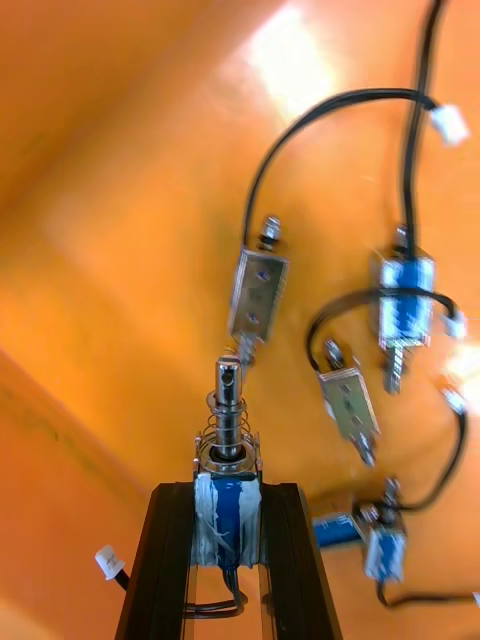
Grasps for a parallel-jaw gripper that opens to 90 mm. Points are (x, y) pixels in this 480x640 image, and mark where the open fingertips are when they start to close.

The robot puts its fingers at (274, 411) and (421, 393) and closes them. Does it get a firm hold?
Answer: Yes

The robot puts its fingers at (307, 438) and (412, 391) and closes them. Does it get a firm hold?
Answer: Yes

